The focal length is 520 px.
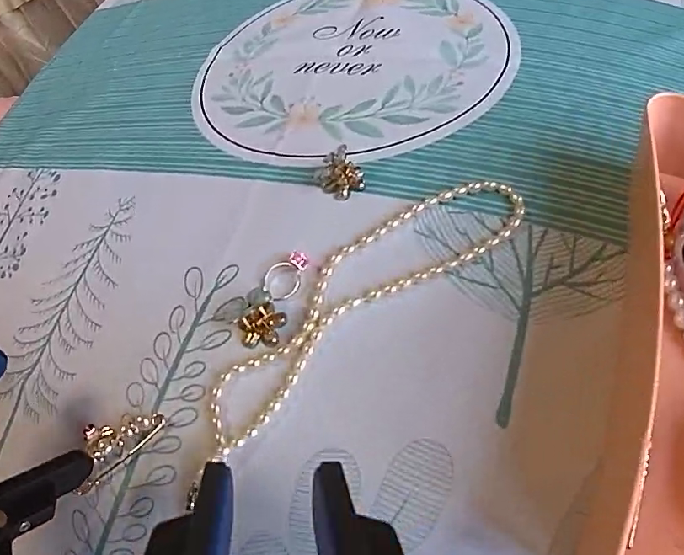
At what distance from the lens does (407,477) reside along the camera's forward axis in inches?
6.39

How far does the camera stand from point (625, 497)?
10.6 centimetres

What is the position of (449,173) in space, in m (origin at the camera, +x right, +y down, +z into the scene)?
(0.049, -0.047, 0.227)

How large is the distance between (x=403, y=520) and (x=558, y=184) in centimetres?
15.3

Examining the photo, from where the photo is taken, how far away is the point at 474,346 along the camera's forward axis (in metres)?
0.18

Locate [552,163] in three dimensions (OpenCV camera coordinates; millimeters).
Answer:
(96, -53, 218)

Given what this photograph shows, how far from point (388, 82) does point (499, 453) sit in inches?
7.91

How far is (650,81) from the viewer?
0.23 metres

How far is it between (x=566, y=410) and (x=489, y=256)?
0.07 metres

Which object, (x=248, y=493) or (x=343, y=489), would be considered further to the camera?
(x=248, y=493)

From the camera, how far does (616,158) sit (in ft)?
0.70

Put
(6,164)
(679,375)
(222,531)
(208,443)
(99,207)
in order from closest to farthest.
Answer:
(222,531)
(679,375)
(208,443)
(99,207)
(6,164)

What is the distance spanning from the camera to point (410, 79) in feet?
0.88

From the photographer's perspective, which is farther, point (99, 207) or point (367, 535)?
point (99, 207)

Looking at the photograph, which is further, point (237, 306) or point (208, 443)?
point (237, 306)

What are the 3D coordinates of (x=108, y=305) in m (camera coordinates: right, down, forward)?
(-0.113, 0.012, 0.233)

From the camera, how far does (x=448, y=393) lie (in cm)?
17.5

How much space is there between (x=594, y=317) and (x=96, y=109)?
1.143 feet

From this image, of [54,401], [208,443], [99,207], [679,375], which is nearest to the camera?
[679,375]

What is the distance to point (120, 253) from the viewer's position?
0.817ft

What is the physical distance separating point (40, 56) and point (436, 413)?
1.64m

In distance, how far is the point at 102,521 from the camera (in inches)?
6.87

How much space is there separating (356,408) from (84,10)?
4.542 feet
